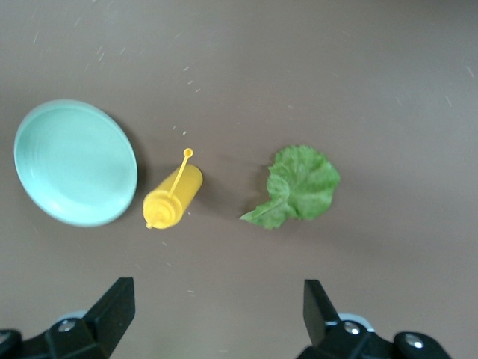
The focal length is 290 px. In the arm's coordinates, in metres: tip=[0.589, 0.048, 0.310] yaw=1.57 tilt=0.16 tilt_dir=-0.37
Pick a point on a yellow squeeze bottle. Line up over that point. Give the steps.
Yellow squeeze bottle: at (165, 205)
Spot straight below the gripper: (243, 166)
Gap right in the image ~ -0.084 m
Gap up in the image ~ -0.012 m
Image right, in the arm's axes = (cos(yaw), sin(yaw)) = (cos(1.57), sin(1.57)) = (0.001, 1.000)
Image up, in the arm's axes = (-sin(yaw), cos(yaw)) = (-1.000, 0.001)
Move = gap right * image right + gap up * image up = -0.084 * (0.001, 1.000) + (-0.012) * (-1.000, 0.001) = (0.012, -0.084) m
New position = tip + move = (0.589, 0.048) + (0.012, -0.084) = (0.601, -0.036) m
Distance to move = sqrt(0.012**2 + (-0.084)**2) = 0.085 m
Lined up before moving (within 0.02 m)? 0.085 >= 0.02, so no
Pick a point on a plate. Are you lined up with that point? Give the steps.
Plate: at (75, 160)
Spot straight below the gripper: (243, 166)
Gap right in the image ~ -0.277 m
Gap up in the image ~ 0.013 m
Image right, in the arm's axes = (cos(yaw), sin(yaw)) = (cos(1.57), sin(1.57)) = (0.001, 1.000)
Image up, in the arm's axes = (-sin(yaw), cos(yaw)) = (-1.000, 0.001)
Move = gap right * image right + gap up * image up = -0.277 * (0.001, 1.000) + 0.013 * (-1.000, 0.001) = (-0.013, -0.277) m
New position = tip + move = (0.589, 0.048) + (-0.013, -0.277) = (0.576, -0.229) m
Distance to move = sqrt((-0.013)**2 + (-0.277)**2) = 0.277 m
Lined up (within 0.02 m)? 0.277 >= 0.02, so no
